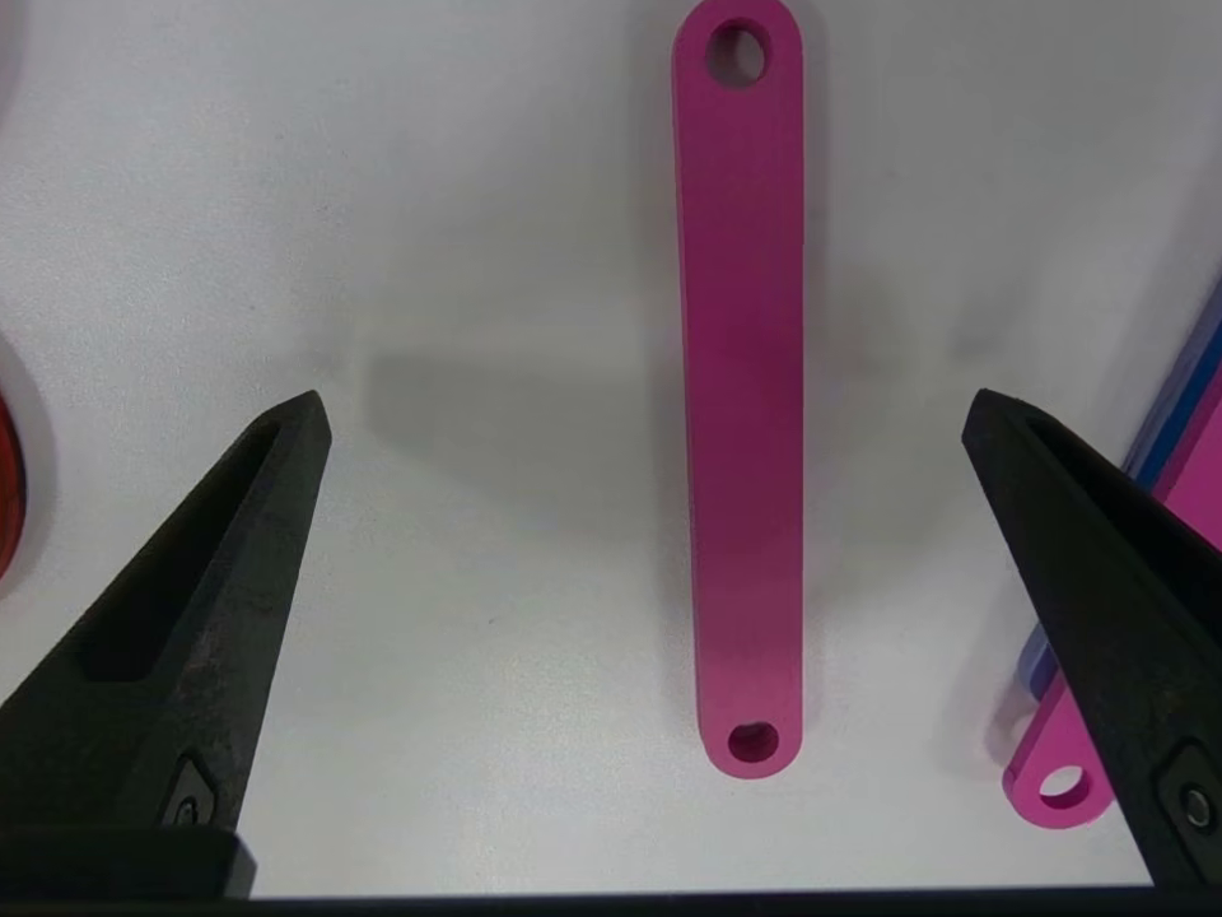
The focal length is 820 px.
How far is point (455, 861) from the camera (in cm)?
16.2
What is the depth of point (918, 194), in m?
0.124
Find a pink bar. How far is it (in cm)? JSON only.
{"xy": [736, 122], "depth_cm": 11.4}
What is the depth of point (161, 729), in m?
0.071
